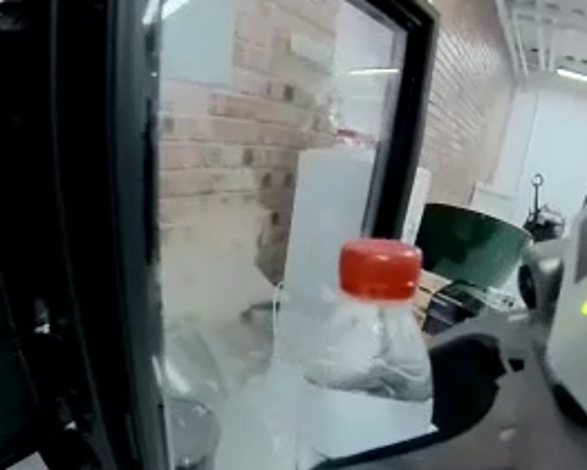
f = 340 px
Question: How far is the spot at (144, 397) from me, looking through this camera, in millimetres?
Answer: about 219 millimetres

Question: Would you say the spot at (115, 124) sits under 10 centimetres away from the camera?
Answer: no

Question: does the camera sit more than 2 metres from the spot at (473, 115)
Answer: yes

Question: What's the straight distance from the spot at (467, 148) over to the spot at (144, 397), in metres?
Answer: about 3.195 metres

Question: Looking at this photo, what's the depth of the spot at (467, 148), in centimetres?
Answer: about 285.8 centimetres

